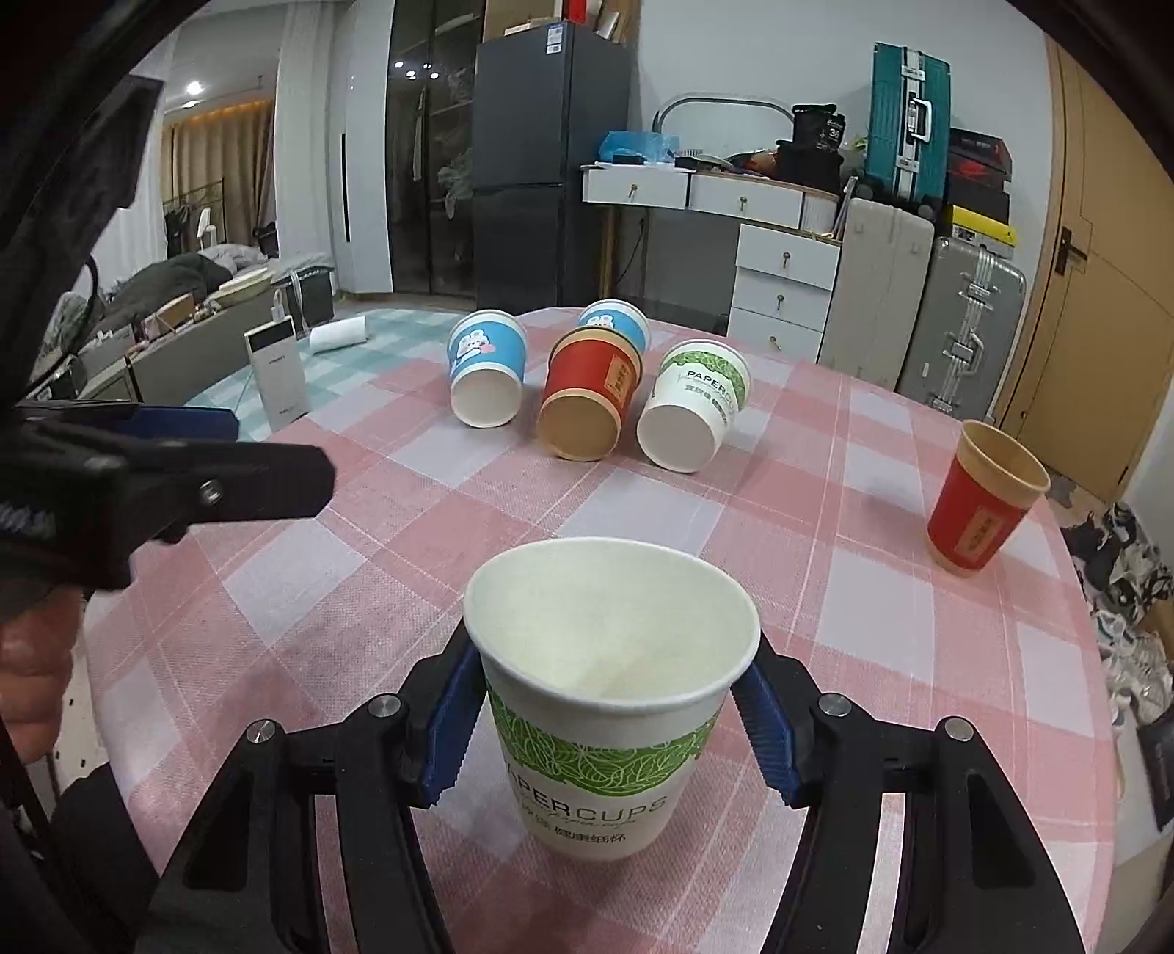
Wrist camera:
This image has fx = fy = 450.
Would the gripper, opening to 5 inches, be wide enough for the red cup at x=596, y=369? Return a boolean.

True

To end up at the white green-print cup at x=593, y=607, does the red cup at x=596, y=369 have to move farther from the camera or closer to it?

Closer

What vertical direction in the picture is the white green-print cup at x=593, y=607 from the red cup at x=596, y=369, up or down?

Down

